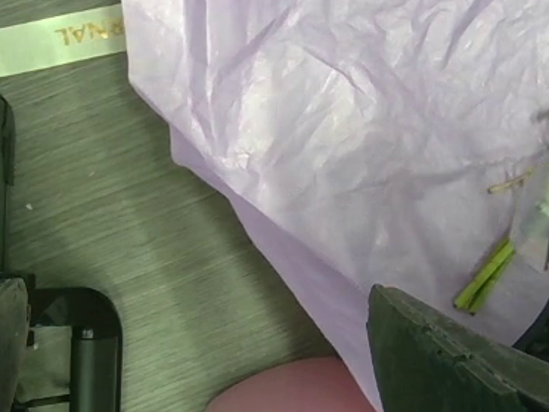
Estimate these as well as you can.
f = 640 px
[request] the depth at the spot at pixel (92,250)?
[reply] 0.327 metres
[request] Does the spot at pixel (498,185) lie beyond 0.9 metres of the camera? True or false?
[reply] False
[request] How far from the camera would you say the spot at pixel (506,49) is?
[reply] 0.368 metres
